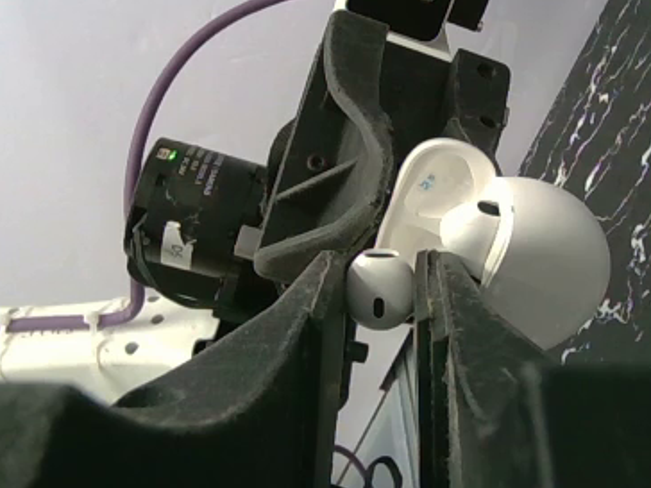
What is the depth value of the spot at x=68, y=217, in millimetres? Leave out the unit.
777

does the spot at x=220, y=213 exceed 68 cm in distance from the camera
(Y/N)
N

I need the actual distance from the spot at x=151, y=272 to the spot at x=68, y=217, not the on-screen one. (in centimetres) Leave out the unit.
47.8

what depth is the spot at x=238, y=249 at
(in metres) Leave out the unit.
0.316

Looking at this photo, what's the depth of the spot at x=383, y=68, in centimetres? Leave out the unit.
25.9

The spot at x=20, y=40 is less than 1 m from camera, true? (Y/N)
Y

